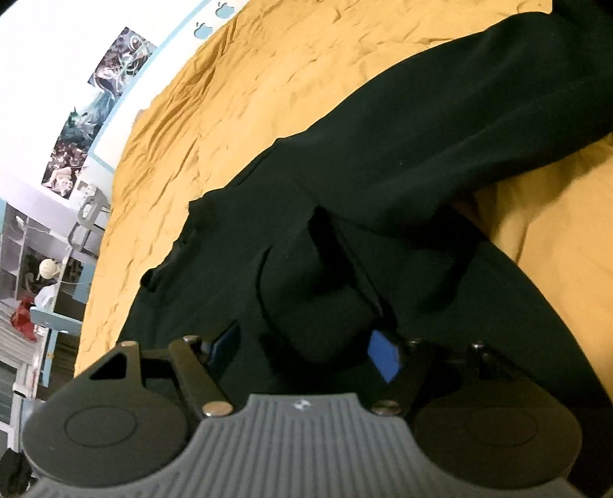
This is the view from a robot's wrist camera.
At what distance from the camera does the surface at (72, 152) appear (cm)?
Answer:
Roughly 140.4 centimetres.
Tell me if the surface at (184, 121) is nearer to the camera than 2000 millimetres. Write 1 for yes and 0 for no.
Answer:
1
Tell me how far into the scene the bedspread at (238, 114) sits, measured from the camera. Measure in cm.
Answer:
60.3 centimetres, roughly.
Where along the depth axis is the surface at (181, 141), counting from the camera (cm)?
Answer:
It's 101.2 centimetres away.
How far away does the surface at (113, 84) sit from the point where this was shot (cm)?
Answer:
Roughly 123.1 centimetres from the viewpoint.
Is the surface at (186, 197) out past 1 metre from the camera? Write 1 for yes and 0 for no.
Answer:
0
